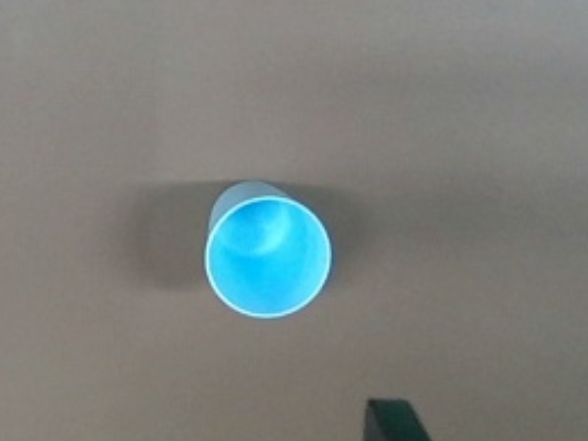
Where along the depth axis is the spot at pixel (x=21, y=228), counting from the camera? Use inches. 23.7
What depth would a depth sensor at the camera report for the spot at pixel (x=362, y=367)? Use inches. 26.5
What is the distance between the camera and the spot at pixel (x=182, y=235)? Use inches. 24.5
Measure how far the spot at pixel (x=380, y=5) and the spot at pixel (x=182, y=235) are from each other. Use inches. 8.2
